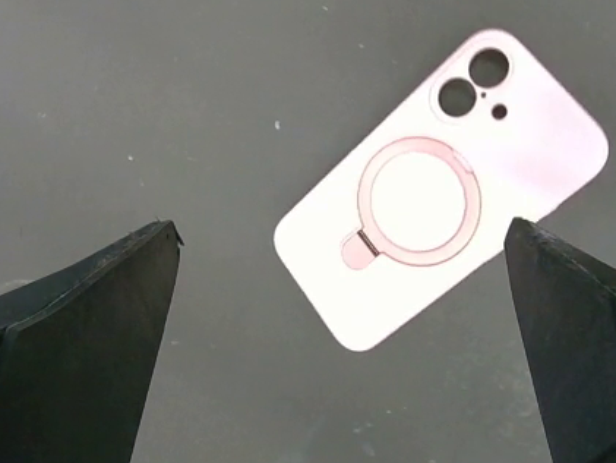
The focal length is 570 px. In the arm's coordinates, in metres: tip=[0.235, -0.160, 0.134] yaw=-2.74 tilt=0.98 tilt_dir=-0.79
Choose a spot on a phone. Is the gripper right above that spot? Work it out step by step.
Phone: pixel (489, 144)
Spot straight below the gripper: (465, 209)
Error right in the picture ≈ 0.009 m
Error up in the picture ≈ 0.027 m
Picture right, in the arm's axes = (cos(yaw), sin(yaw)) = (cos(-2.74), sin(-2.74)) = (-0.920, -0.391)
Picture up, in the arm's axes = (-sin(yaw), cos(yaw)) = (0.391, -0.920)
Move = error right · picture right + error up · picture up = 0.009 · (-0.920, -0.391) + 0.027 · (0.391, -0.920) = (0.002, -0.028) m
New position = tip + move = (0.235, -0.160) + (0.002, -0.028) = (0.237, -0.188) m
Length of the move = √(0.002² + (-0.028)²) = 0.028 m
Lined up (within 0.02 m)? 0.028 ≥ 0.02, so no
